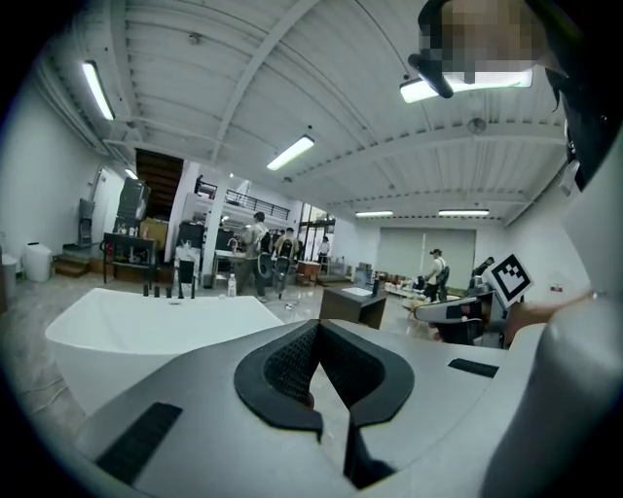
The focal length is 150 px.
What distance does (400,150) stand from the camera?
63.97 inches

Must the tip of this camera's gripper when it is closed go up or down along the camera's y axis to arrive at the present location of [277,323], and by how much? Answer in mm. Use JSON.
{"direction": "down", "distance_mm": 495}

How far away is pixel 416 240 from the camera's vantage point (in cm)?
458.8

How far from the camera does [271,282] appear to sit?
356.9 centimetres

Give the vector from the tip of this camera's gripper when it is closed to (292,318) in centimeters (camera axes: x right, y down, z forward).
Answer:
(-36.3, 108.5, 210.8)

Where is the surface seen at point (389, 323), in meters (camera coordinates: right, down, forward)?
(1.419, 1.429, 2.424)

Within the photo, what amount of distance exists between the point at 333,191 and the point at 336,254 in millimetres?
2753

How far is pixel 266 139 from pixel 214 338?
2.779m

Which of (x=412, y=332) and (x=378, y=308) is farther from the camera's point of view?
(x=412, y=332)

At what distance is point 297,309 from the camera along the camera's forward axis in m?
2.593

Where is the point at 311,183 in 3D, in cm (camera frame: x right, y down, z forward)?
(-9.3, -167.9, 362.6)

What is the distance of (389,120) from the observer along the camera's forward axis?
1.359 metres

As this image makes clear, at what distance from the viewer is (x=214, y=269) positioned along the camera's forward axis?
2.725m

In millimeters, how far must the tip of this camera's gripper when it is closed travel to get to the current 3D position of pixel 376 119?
2243

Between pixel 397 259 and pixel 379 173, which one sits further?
pixel 397 259

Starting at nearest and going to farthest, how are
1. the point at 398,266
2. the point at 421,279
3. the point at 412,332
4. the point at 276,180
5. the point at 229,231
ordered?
1. the point at 412,332
2. the point at 229,231
3. the point at 276,180
4. the point at 421,279
5. the point at 398,266

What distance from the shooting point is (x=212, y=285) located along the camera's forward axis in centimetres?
270.6

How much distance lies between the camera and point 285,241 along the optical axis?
3.241 metres

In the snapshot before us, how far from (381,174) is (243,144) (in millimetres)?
2713

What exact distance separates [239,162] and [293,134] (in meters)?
1.675

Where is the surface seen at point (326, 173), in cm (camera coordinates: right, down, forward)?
(23.4, -145.5, 268.5)

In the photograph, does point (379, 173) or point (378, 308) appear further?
point (379, 173)

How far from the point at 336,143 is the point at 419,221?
13.355ft

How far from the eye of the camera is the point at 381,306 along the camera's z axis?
1.772m

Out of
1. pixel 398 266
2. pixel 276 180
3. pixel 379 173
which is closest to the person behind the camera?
pixel 379 173

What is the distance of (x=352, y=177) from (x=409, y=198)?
1.534 m

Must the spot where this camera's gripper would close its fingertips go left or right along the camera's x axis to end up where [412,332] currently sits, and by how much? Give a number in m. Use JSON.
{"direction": "right", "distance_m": 1.671}
